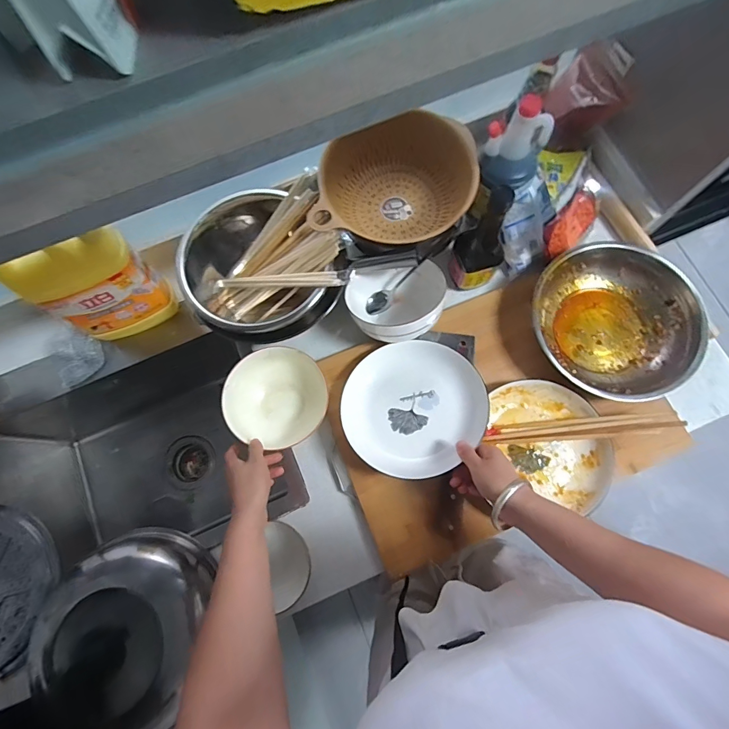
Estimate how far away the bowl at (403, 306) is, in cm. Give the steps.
Edges: (344, 297), (446, 297)
Physical size ≈ 16.3 cm
Apparent size = 446 − 344 = 102 px
Focal length ≈ 390 px
Depth = focal length × physical size / apparent size = 390 × 16.3 / 102 = 62.3 cm
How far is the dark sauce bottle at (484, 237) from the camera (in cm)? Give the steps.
Edges: (492, 189), (475, 288)
Physical size ≈ 14.8 cm
Apparent size = √((492 − 475)² + (288 − 189)²) = 100 px
Depth = focal length × physical size / apparent size = 390 × 14.8 / 100 = 57.7 cm
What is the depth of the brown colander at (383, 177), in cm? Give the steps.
Edges: (317, 177), (480, 177)
Physical size ≈ 26.3 cm
Apparent size = 480 − 317 = 163 px
Depth = focal length × physical size / apparent size = 390 × 26.3 / 163 = 62.9 cm
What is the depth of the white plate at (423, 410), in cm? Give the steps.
Edges: (339, 410), (489, 410)
Physical size ≈ 21.7 cm
Apparent size = 489 − 339 = 150 px
Depth = focal length × physical size / apparent size = 390 × 21.7 / 150 = 56.4 cm
